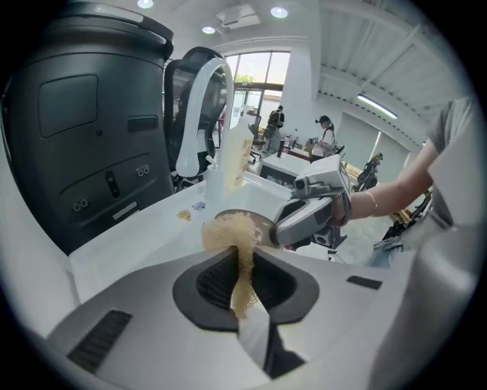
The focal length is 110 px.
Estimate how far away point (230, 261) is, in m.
0.088
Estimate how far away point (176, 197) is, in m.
0.324
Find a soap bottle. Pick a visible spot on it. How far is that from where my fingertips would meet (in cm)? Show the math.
Where the fingertips would meet: at (249, 244), depth ≈ 11.0 cm
Soap bottle: at (237, 140), depth ≈ 35.2 cm
Forward = object depth - fingertip depth = 35.2 - 11.0 = 24.2 cm
Right of the fingertips ≈ -2.1 cm
Down from the fingertips ≈ -21.9 cm
Distance = √(forward² + right² + down²) = √(24.2² + (-2.1)² + (-21.9)²) = 32.7 cm
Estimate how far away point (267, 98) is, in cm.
370.7
